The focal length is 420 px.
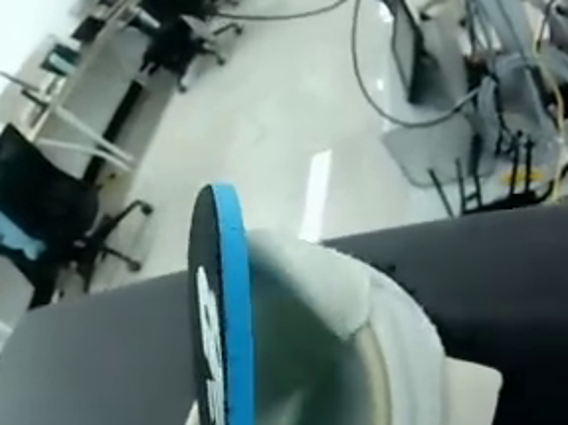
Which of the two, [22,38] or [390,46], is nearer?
[390,46]

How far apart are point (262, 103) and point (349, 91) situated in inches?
21.94

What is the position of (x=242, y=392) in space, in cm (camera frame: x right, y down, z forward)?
(-0.9, 4.0, 8.6)

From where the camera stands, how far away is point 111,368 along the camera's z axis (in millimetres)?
336

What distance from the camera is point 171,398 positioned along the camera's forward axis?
0.27 m

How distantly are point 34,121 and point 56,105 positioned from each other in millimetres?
294

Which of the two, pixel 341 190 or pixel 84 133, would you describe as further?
pixel 84 133

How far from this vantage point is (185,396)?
260mm

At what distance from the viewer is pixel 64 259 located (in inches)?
77.78

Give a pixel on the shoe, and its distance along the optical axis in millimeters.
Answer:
[410, 404], 102 millimeters

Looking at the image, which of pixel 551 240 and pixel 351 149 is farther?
pixel 351 149

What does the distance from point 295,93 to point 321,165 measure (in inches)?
22.36

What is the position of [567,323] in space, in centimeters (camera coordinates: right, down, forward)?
(12.4, 3.9, 14.7)

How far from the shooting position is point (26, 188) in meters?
1.68

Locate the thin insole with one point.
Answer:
[222,313]

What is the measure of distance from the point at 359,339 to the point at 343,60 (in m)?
1.95

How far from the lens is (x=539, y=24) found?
2.487ft

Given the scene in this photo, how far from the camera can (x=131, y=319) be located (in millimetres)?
357

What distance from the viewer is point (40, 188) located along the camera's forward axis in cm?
174.7
